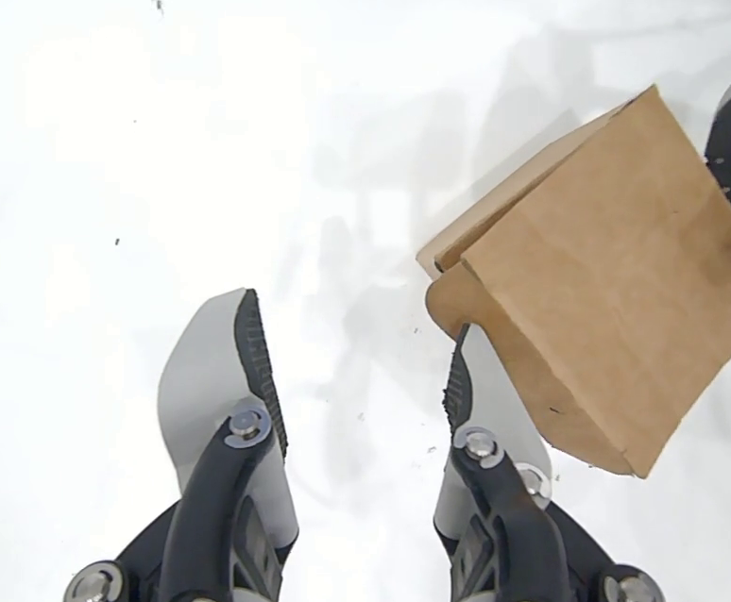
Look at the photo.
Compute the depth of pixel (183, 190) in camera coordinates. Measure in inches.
~8.7 in.
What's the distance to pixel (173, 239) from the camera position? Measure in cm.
~22.4 cm.
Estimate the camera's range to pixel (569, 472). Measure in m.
~0.229 m.
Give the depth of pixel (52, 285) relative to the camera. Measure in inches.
~9.1 in.
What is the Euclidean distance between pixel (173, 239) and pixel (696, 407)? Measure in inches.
~10.9 in.
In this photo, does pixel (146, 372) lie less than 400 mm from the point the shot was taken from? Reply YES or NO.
YES.
